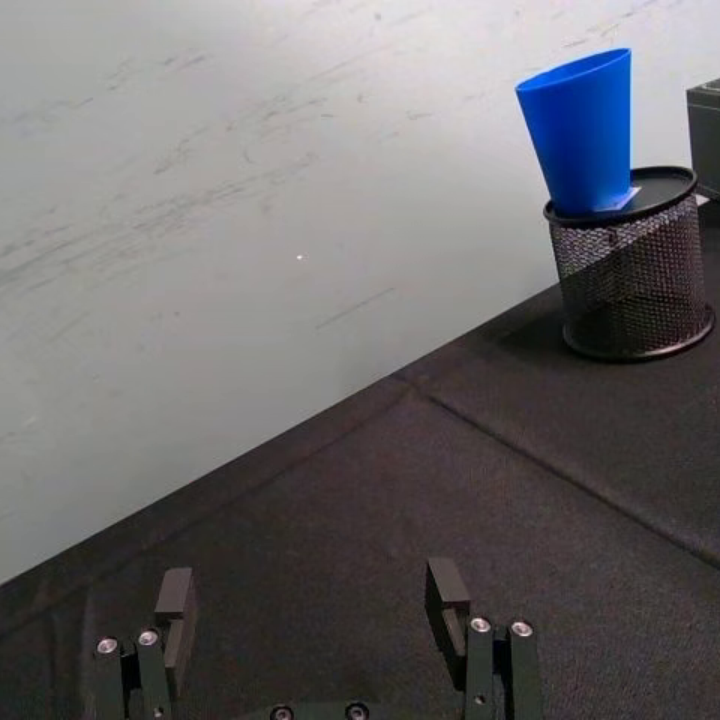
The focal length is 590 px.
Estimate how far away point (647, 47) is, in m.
0.747
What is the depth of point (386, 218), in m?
0.712
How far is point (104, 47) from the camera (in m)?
0.570
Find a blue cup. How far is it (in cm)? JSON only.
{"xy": [581, 128], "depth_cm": 33.6}
